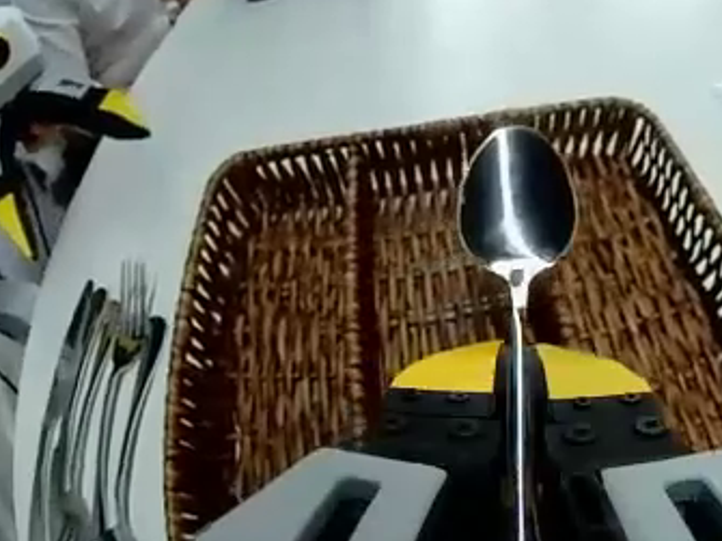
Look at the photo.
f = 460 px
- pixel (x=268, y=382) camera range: 233 mm
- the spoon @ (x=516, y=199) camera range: 147 mm
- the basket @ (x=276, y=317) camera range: 253 mm
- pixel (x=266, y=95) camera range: 386 mm
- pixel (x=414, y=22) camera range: 402 mm
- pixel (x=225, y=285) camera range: 258 mm
